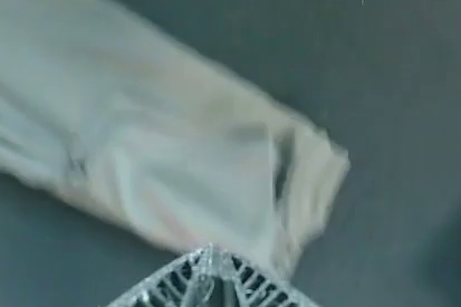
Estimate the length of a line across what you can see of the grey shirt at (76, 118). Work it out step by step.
True size ≈ 13.5 cm
Edge pixels: (36, 186), (138, 17)
Apparent size = sqrt((138 - 36)^2 + (186 - 17)^2) = 197 px
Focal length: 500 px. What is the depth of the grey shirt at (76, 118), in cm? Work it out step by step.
Distance = focal length * true size / apparent size = 500 * 13.5 / 197 = 34.3 cm
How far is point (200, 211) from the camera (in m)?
0.33
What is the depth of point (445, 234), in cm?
35.4
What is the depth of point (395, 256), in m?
0.35
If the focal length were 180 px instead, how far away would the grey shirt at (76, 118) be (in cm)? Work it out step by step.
Distance = focal length * true size / apparent size = 180 * 13.5 / 197 = 12.3 cm
